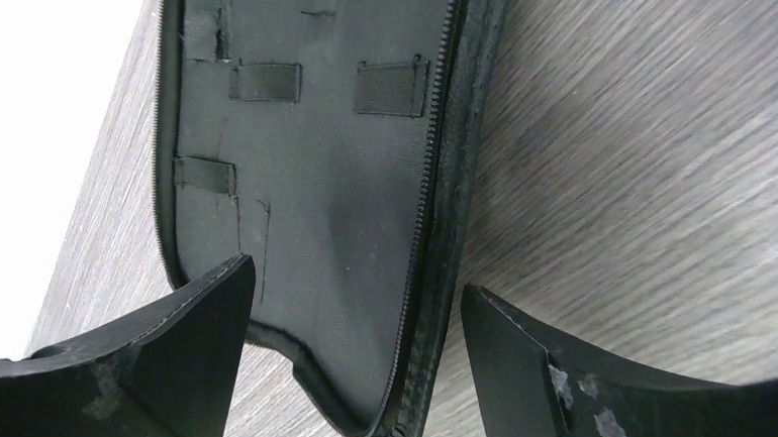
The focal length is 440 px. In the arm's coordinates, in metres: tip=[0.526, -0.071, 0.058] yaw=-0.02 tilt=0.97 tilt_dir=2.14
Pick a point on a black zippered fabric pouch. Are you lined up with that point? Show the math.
Black zippered fabric pouch: at (323, 91)
Spot straight below the gripper: (394, 280)
Gap right in the image: about -0.037 m
Gap up in the image: about 0.075 m
Image right, in the arm's axes = (cos(yaw), sin(yaw)) = (cos(-0.02), sin(-0.02)) = (1.000, -0.020)
Image up, in the arm's axes = (-sin(yaw), cos(yaw)) = (0.020, 1.000)
Move = gap right * image right + gap up * image up = -0.037 * (1.000, -0.020) + 0.075 * (0.020, 1.000) = (-0.035, 0.076) m
New position = tip + move = (0.526, -0.071) + (-0.035, 0.076) = (0.491, 0.005) m
Length of the move = sqrt((-0.035)^2 + 0.076^2) = 0.084 m
Lined up (within 0.02 m)? 0.084 >= 0.02, so no
